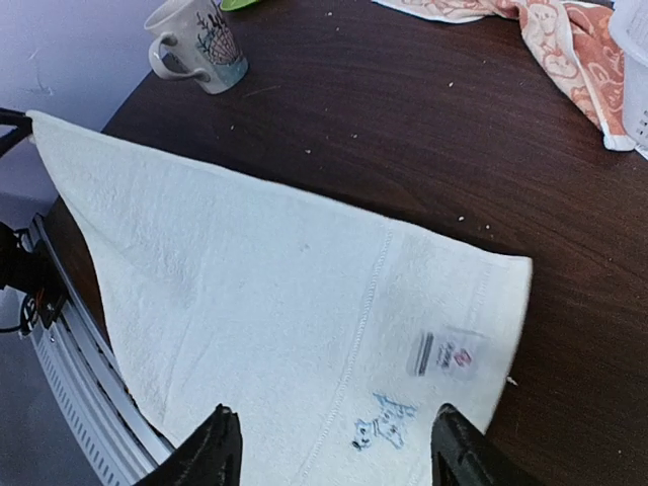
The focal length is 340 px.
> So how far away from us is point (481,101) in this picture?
~28.4cm
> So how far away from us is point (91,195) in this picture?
~26.7cm
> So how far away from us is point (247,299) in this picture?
~27.5cm
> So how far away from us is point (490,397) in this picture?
~18.7cm
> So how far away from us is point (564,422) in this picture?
~16.5cm
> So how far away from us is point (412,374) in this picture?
~21.0cm
